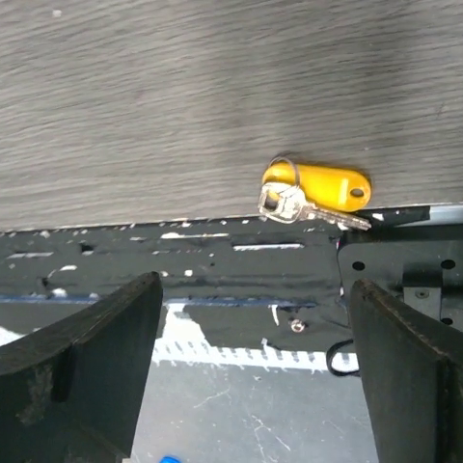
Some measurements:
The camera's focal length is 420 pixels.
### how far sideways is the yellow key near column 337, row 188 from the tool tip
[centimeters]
3.6 cm to the right, approximately.

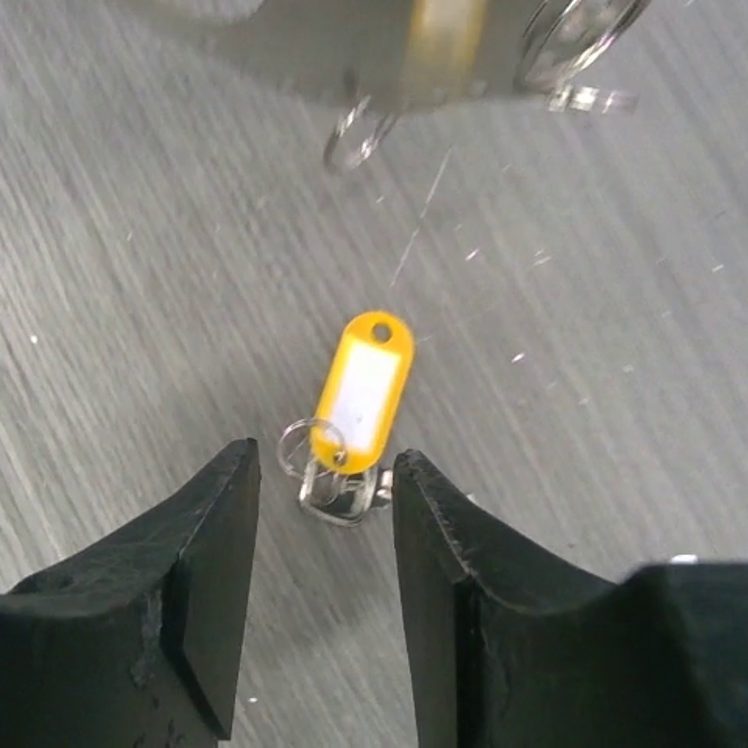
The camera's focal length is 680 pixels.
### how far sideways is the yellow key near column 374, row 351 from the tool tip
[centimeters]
1.4 cm to the right, approximately.

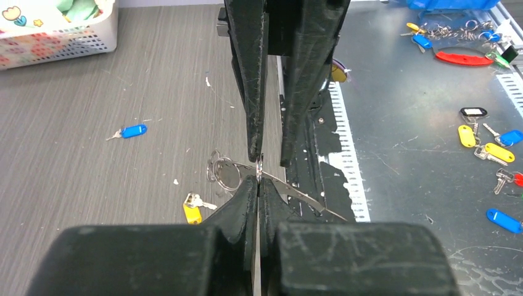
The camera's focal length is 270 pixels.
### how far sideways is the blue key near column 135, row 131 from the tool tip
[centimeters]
24.1 cm to the left, approximately.

